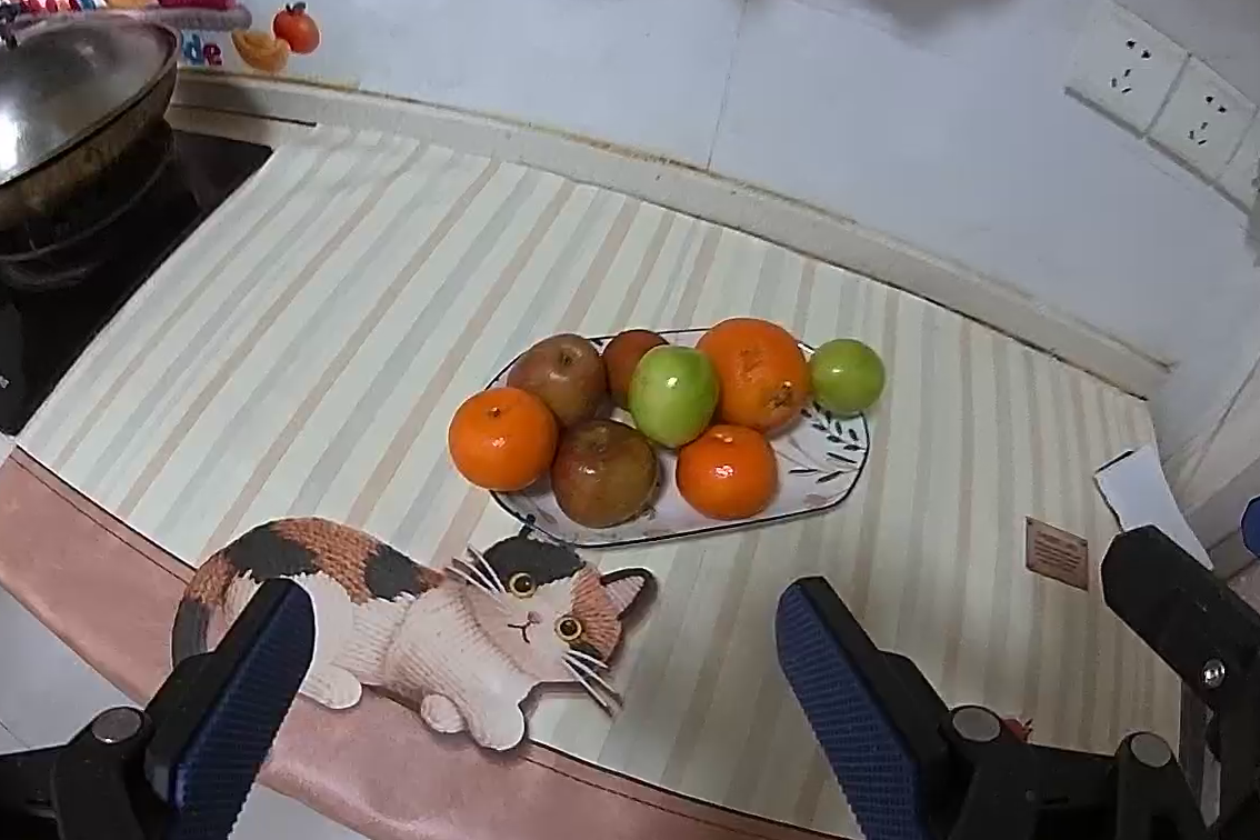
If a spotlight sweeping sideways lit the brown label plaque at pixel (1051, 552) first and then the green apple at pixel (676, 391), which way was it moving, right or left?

left

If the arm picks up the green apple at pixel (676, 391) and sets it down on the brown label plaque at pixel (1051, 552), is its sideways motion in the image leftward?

no

